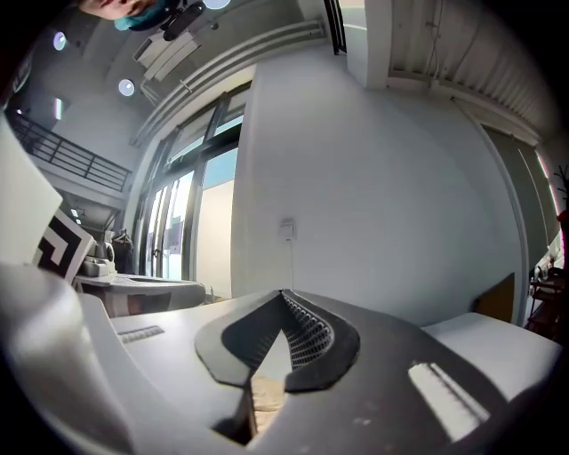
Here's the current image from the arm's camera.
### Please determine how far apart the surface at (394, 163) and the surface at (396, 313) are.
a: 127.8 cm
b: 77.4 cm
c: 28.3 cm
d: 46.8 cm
b: 77.4 cm

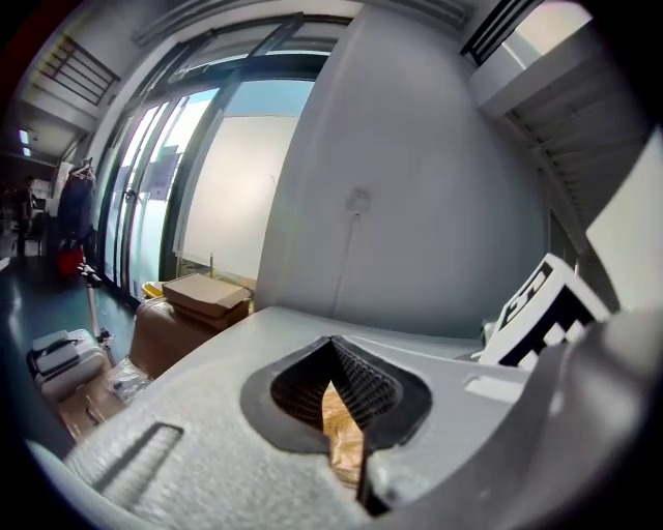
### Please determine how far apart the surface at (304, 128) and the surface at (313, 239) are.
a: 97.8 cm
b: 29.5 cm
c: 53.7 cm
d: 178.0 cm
c: 53.7 cm

